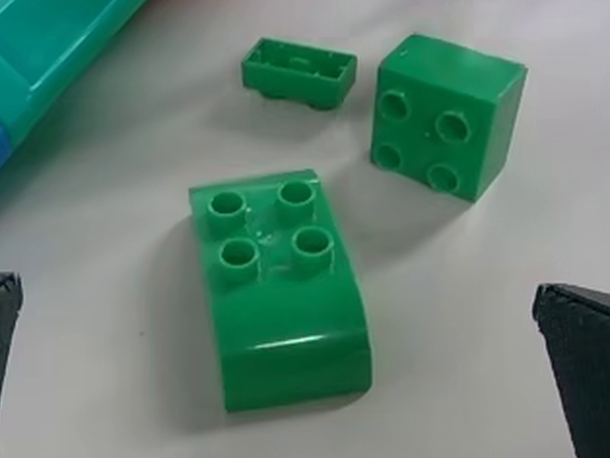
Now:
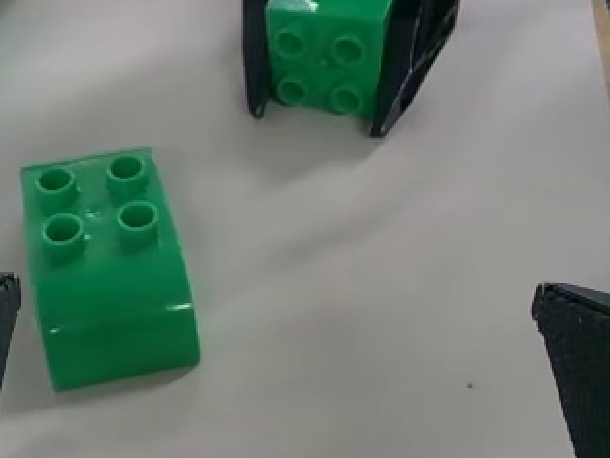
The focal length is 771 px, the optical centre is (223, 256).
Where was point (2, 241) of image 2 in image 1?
[171, 262]
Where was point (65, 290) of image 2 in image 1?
[241, 313]
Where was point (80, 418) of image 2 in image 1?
[252, 439]
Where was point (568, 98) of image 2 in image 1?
out of view
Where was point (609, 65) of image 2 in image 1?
out of view
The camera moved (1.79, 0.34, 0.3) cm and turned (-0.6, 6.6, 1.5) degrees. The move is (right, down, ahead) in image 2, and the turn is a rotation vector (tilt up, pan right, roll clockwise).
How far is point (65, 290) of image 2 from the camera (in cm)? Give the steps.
Match in image 1: (241, 313)
Lens distortion: small
Without the rotation = (241, 313) rotated by (0.6, -6.6, -1.5) degrees = (153, 306)
Parallax in x = 153 - 65 = 88 px
Pixels from centre = 153 - 223 = -70 px
Depth = (focal length × move right - pixels from centre × move ahead) / parallax = (771 × 1.79 - (-70) × 0.3) / 88 = (1380.09 - (-21)) / 88 = 1401.09 / 88 = 15.9 cm
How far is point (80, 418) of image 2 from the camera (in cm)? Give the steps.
Match in image 1: (252, 439)
Lens distortion: small
Without the rotation = (252, 439) rotated by (0.6, -6.6, -1.5) degrees = (168, 431)
Parallax in x = 168 - 80 = 88 px
Pixels from centre = 168 - 223 = -55 px
Depth = (focal length × move right - pixels from centre × move ahead) / parallax = (771 × 1.79 - (-55) × 0.3) / 88 = (1380.09 - (-16.5)) / 88 = 1396.59 / 88 = 15.9 cm
